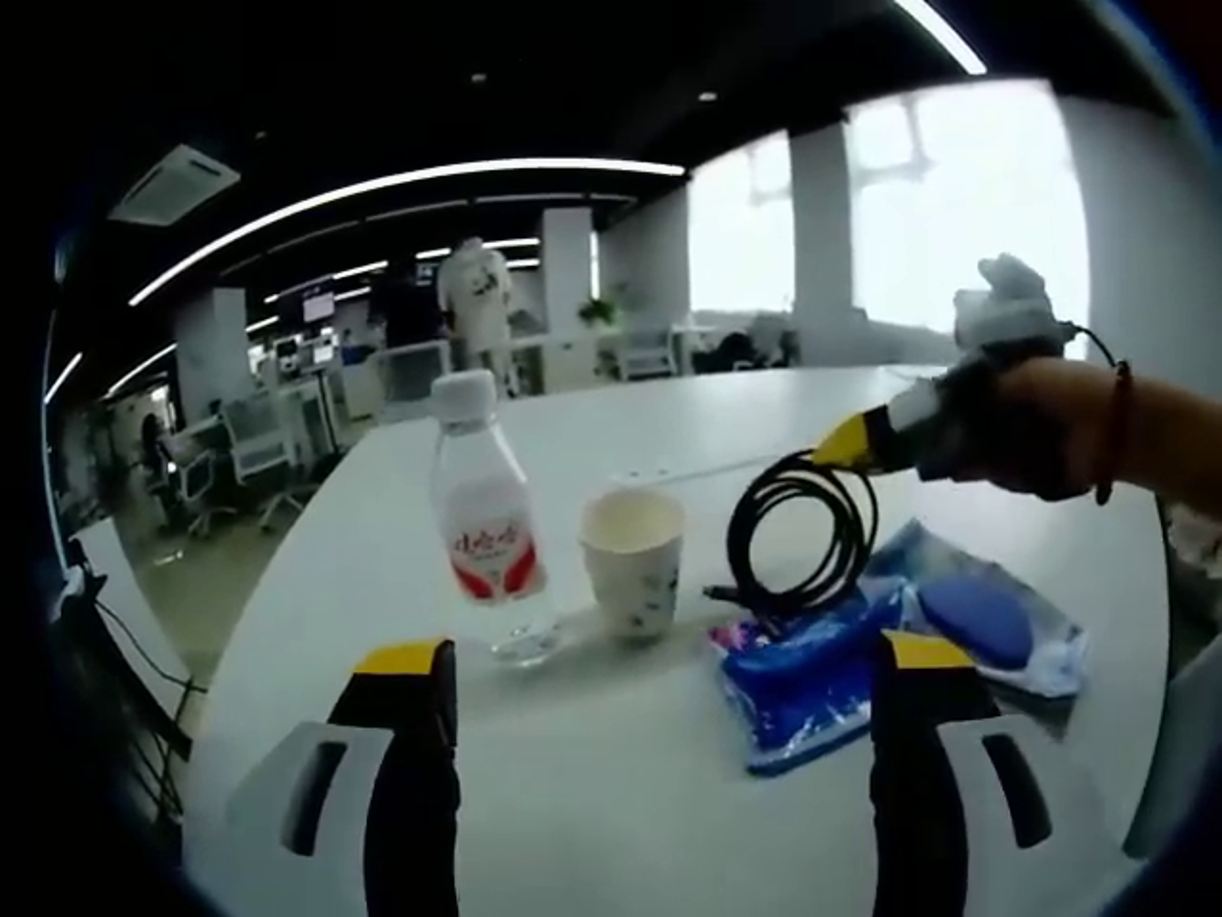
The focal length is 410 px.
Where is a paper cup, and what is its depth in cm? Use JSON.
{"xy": [632, 556], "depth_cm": 21.0}
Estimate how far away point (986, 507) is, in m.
0.372
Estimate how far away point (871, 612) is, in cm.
21.2
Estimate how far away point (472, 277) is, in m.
2.129
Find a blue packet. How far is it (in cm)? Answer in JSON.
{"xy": [860, 644], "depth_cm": 20.5}
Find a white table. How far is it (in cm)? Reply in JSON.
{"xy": [632, 765], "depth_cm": 16.6}
